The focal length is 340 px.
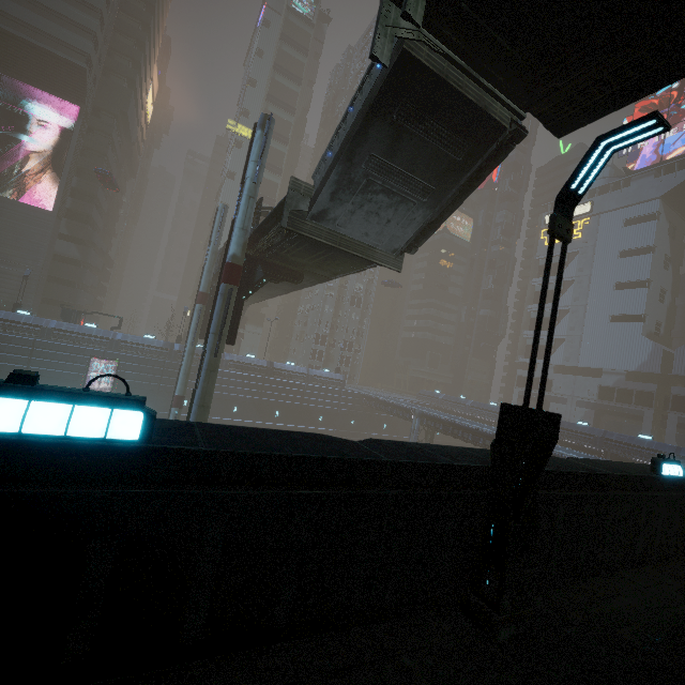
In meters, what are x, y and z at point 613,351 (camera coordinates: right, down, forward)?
(47.56, 1.59, 60.03)

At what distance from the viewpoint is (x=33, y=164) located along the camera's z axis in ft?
187

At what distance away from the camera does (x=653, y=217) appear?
59312mm

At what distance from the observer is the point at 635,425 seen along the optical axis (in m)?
55.2

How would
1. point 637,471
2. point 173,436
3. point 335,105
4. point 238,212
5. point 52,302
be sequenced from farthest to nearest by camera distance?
point 335,105 > point 52,302 > point 238,212 > point 637,471 > point 173,436

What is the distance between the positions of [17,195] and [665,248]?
111 m

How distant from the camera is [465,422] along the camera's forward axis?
117 ft

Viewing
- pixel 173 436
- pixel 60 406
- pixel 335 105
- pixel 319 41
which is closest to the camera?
pixel 60 406

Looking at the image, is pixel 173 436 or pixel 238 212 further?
pixel 238 212

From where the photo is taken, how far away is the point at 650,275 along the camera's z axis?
58.0 metres

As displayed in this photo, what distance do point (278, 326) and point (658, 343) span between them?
73.0 metres

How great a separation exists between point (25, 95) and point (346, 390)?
64340 mm

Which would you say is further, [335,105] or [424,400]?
[335,105]

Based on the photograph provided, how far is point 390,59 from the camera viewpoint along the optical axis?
9.26 m

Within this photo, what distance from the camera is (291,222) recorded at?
1262 cm

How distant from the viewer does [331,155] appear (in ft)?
39.8

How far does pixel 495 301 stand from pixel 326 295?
40.9m

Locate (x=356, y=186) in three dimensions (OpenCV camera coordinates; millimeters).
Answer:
(503, -5417, 11914)

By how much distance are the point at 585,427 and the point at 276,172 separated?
202ft

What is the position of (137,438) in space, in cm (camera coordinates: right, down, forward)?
(-187, 88, 313)

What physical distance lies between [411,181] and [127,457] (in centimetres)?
1185

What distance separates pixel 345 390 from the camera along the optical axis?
5169 cm
